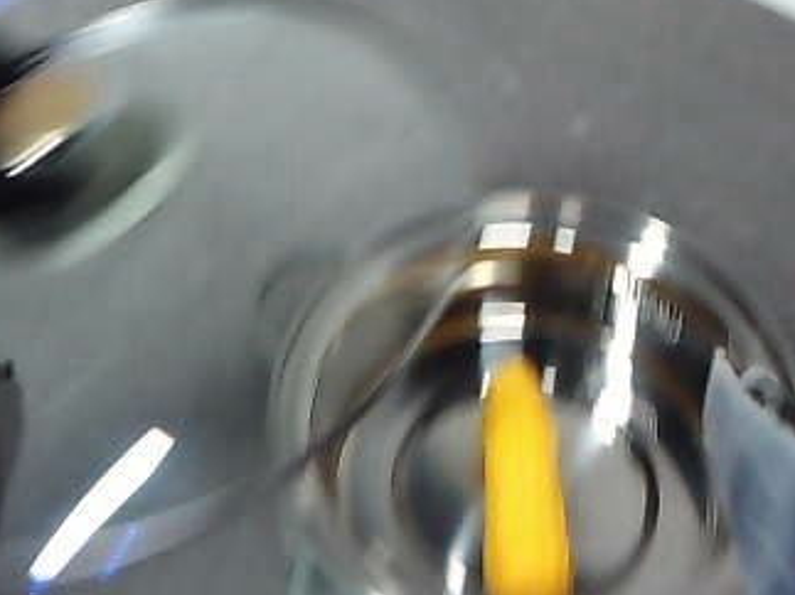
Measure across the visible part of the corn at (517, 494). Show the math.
True span ≈ 3.7 cm
Edge pixels: (483, 494), (564, 494)
Span in pixels = 564 − 483 = 81 px
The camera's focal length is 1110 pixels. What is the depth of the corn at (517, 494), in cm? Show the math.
Distance = focal length × true span / span in pixels = 1110 × 3.7 / 81 = 50.7 cm
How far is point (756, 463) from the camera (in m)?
0.119
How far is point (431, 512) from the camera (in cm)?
57.9
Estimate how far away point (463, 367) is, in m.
0.599
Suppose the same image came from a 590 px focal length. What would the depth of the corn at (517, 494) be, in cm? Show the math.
Distance = focal length × true span / span in pixels = 590 × 3.7 / 81 = 27.0 cm
